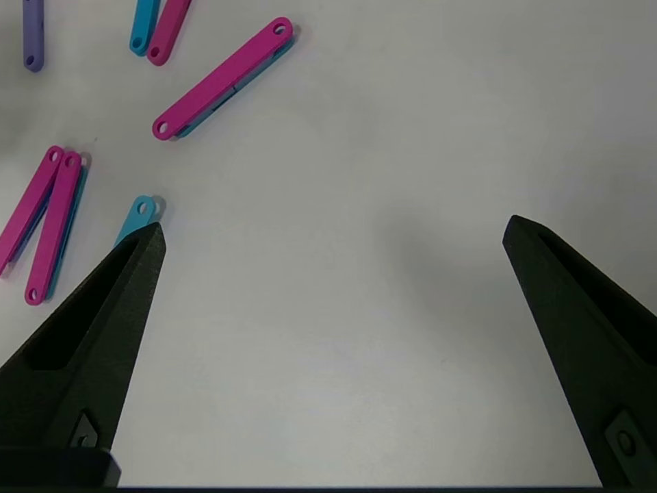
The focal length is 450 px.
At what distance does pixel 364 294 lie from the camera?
279mm

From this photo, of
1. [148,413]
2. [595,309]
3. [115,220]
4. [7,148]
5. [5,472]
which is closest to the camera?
[5,472]

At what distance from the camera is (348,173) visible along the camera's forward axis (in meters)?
0.297

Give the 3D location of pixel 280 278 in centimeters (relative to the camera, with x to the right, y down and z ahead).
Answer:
(-3.2, 2.1, 29.6)

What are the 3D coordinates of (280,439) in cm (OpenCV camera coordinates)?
(-3.0, 12.1, 27.5)

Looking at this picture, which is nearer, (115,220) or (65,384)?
(65,384)

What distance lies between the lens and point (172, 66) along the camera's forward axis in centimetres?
35.7

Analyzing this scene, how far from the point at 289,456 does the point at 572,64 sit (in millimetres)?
290

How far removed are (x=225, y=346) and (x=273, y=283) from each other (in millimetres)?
54

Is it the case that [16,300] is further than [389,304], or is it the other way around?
[16,300]

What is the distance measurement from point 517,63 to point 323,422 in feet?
0.818

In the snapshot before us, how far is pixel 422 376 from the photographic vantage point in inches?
10.24

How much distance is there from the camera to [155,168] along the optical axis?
0.343 metres

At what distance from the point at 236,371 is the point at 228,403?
2.1 cm

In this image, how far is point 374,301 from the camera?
27.6cm

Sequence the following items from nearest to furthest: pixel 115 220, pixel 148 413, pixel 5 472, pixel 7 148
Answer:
pixel 5 472, pixel 148 413, pixel 115 220, pixel 7 148

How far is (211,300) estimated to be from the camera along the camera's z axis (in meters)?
0.307

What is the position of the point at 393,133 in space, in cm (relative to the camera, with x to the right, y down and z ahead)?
(4.2, -7.3, 29.4)

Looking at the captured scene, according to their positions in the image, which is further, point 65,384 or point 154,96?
point 154,96

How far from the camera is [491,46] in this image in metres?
0.286

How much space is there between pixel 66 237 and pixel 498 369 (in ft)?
1.104

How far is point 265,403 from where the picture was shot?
0.927 feet

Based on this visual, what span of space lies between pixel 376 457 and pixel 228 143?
234mm
